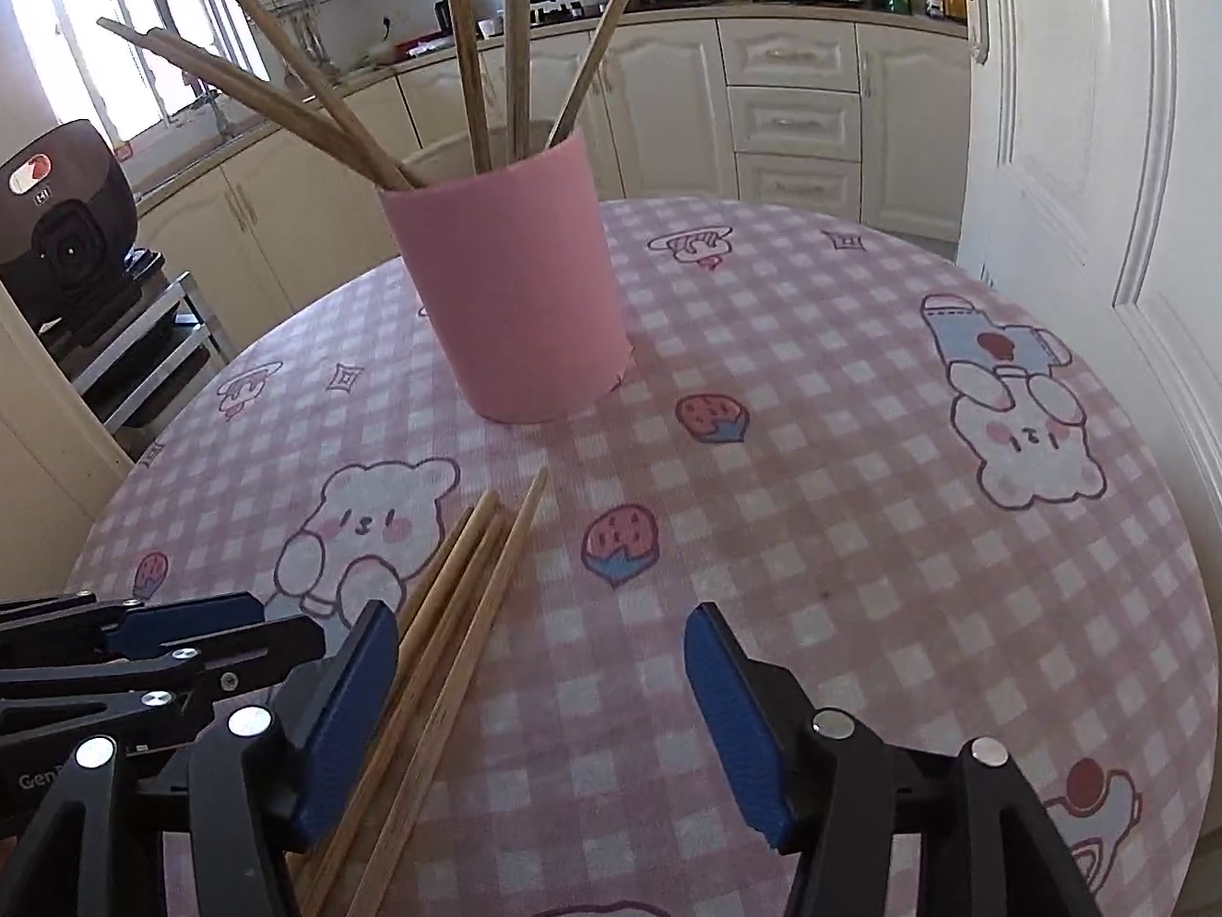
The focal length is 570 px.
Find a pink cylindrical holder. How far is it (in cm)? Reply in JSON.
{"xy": [507, 260], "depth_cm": 18.5}
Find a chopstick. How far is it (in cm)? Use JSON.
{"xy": [395, 181], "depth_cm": 17.7}
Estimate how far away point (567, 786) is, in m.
0.137
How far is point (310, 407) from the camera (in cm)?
29.3
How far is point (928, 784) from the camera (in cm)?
6.2
